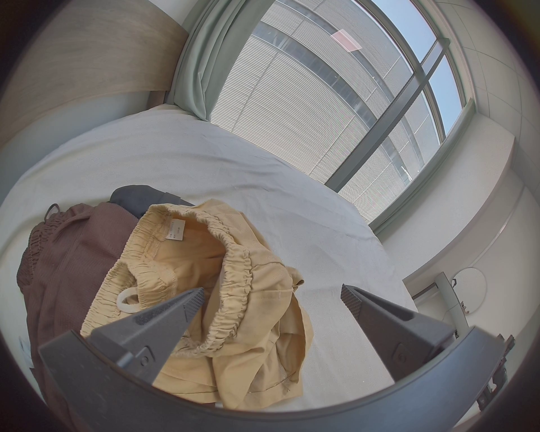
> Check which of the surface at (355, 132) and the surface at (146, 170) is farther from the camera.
The surface at (355, 132).
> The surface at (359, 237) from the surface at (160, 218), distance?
0.960 m.
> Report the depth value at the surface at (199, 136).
0.562 m.
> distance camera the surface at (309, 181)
1.050 m.
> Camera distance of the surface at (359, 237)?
0.811 m.
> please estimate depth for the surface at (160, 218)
0.162 m.
